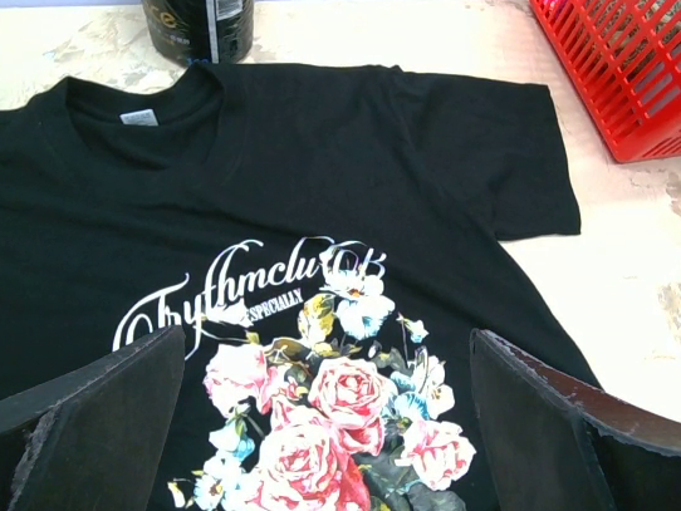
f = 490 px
In this picture, how far from the camera is the point at 122,226? Answer: Close to 38.5 cm.
Depth reading at the point at 672,304? Answer: The depth is 46.5 cm.
Depth to the point at 403,342, please. Answer: 39.3 cm.
